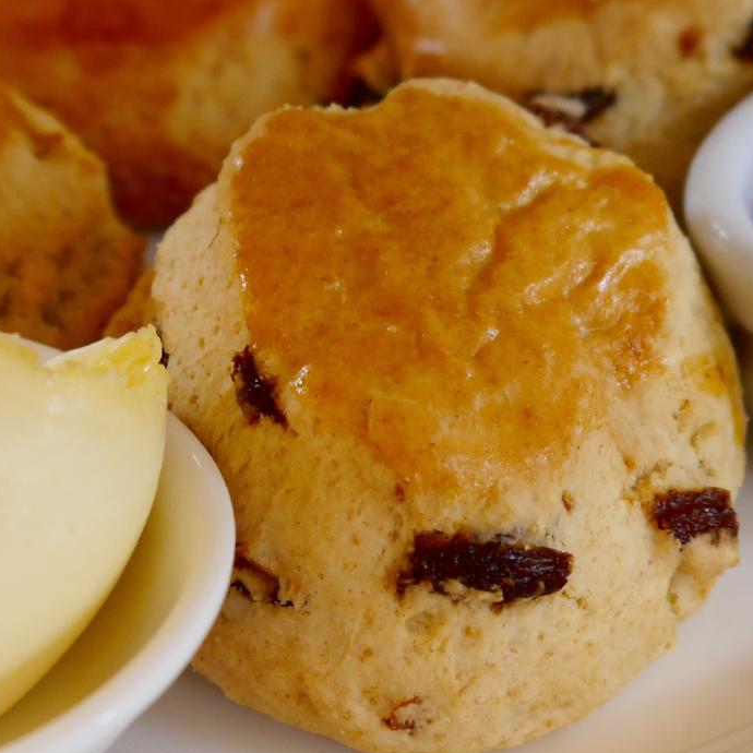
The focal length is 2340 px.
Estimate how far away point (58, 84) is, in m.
0.291
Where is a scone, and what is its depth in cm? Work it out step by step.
Position in the image: (445, 421)
Endpoints: (389, 95), (509, 742)
Apparent size = sqrt((509 - 389)^2 + (742 - 95)^2) = 658 px
Real size ≈ 6.4 cm
Depth = focal length * real size / apparent size = 2340 * 6.4 / 658 = 22.8 cm
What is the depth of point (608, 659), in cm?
22.9
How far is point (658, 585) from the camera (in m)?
0.232
